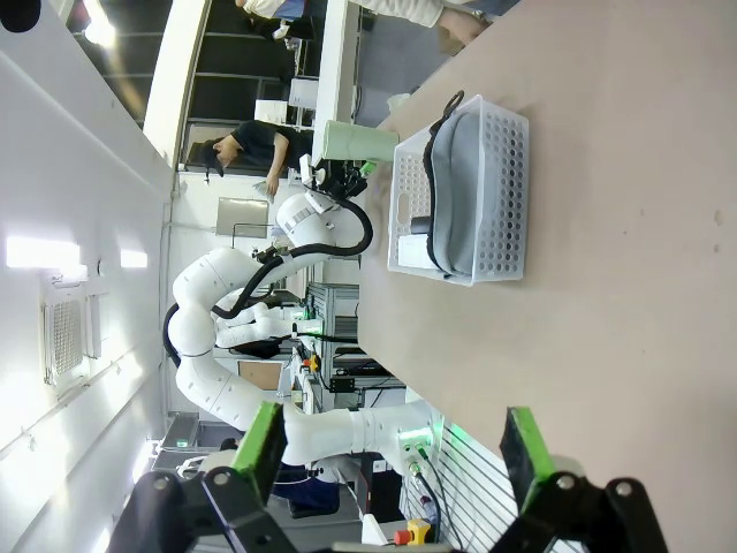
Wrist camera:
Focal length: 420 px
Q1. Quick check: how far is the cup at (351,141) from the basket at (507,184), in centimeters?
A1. 48.9 cm

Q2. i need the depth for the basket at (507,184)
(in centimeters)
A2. 43.9 cm

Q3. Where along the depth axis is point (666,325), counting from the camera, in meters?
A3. 0.264 m

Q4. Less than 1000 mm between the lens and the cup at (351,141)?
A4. yes

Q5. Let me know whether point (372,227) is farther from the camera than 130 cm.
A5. no

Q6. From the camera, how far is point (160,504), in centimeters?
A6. 8.6 cm

